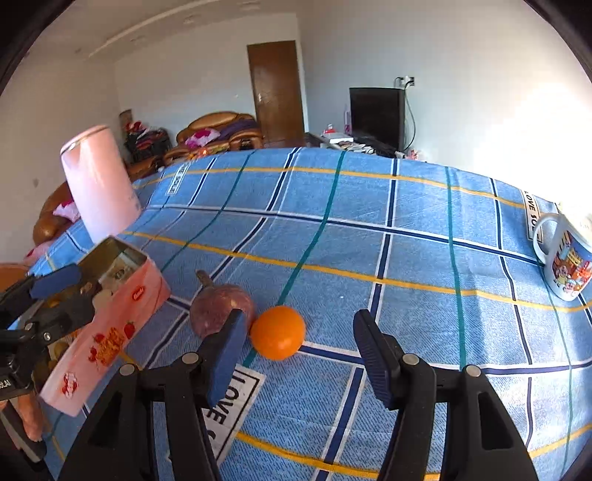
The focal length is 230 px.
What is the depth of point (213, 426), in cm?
11.0
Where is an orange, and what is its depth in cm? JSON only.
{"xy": [278, 332], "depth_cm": 13.9}
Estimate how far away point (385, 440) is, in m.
0.095
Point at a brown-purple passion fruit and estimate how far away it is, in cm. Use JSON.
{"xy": [218, 311], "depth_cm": 13.6}
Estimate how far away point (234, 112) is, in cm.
323.9
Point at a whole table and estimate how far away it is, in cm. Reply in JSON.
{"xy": [333, 229], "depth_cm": 25.8}
